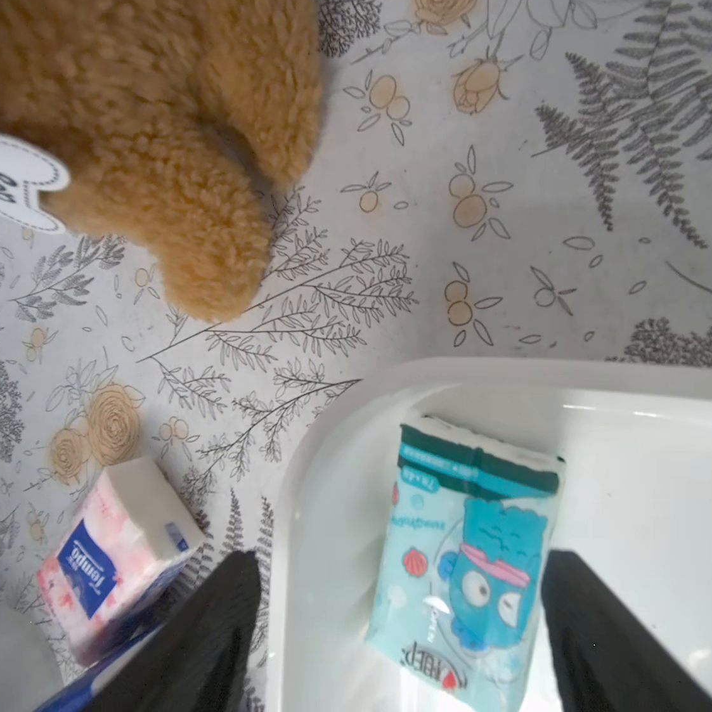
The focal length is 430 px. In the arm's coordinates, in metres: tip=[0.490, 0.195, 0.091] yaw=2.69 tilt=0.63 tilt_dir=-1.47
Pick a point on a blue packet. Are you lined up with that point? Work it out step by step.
Blue packet: pixel (476, 491)
Going straight down, the gripper lands at: (445, 520)
Gap right in the image ≈ 0.009 m
Gap up in the image ≈ 0.008 m
Image right, in the arm's axes = (cos(yaw), sin(yaw)) = (cos(2.69), sin(2.69)) = (-0.900, 0.436)
Image up, in the arm's axes = (-sin(yaw), cos(yaw)) = (-0.436, -0.900)
Move = gap right · image right + gap up · image up = 0.009 · (-0.900, 0.436) + 0.008 · (-0.436, -0.900) = (-0.012, -0.003) m
Target = tip + move = (0.490, 0.195) + (-0.012, -0.003) = (0.478, 0.192) m
Length of the move = √((-0.012)² + (-0.003)²) = 0.012 m
Lined up (within 0.02 m)? 0.012 < 0.02, so yes
